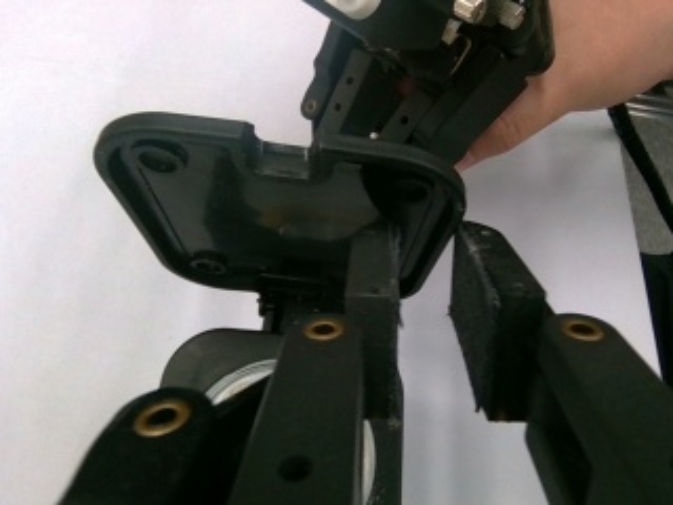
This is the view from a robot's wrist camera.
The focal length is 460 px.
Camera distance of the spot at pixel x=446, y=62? The depth is 139 mm.
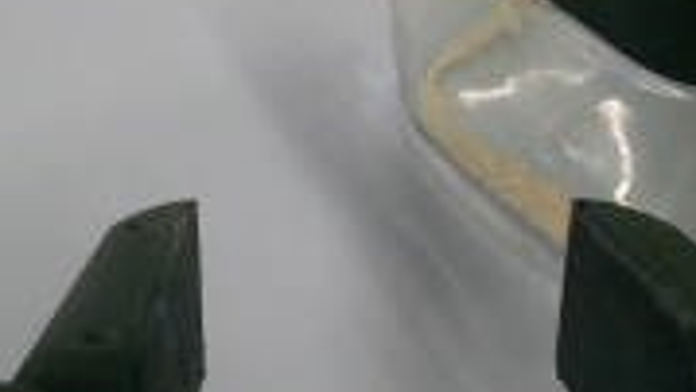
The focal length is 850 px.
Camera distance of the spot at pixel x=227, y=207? The depth is 177 mm.
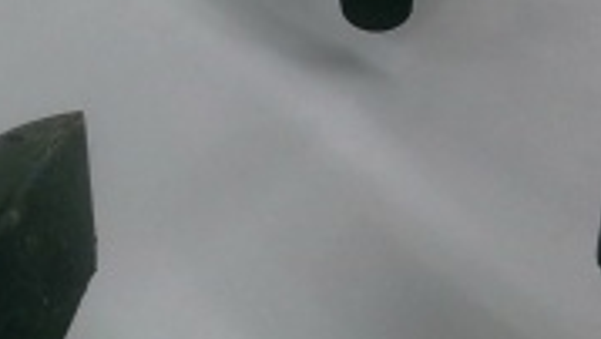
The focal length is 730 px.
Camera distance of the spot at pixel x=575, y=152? The depth is 162 mm.
